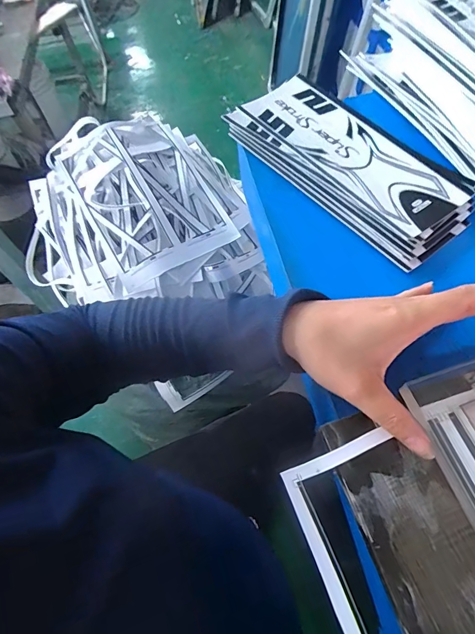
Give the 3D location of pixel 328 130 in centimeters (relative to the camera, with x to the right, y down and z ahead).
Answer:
(10.4, -21.3, 42.7)

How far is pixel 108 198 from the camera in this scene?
714 millimetres

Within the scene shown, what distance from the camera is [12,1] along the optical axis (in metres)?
1.783

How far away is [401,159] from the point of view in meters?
0.401

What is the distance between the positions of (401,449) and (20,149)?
7.854ft

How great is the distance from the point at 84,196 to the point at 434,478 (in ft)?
2.339

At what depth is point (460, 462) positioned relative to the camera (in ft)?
0.795

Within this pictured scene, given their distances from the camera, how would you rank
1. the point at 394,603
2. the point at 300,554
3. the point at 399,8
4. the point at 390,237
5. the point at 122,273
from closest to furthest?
the point at 394,603, the point at 390,237, the point at 399,8, the point at 300,554, the point at 122,273

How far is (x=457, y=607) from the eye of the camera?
8.48 inches

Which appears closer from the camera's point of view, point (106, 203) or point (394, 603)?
point (394, 603)

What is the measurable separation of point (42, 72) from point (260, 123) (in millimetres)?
2388

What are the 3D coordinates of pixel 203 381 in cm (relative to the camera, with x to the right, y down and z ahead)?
(-6.6, 12.5, 76.8)

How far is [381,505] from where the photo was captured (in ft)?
0.797

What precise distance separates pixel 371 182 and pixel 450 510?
29.7 cm

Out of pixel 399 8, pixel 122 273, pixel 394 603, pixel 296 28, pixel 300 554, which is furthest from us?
pixel 296 28

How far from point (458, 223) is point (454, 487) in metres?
0.242

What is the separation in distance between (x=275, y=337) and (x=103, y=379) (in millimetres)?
191

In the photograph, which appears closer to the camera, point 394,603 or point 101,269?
point 394,603

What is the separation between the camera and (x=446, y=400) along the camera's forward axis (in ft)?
0.851

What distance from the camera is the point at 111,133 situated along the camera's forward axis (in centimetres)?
70.6

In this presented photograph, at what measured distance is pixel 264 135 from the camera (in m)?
0.435

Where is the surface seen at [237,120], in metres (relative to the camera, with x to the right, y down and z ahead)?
(0.000, -0.235, 0.449)
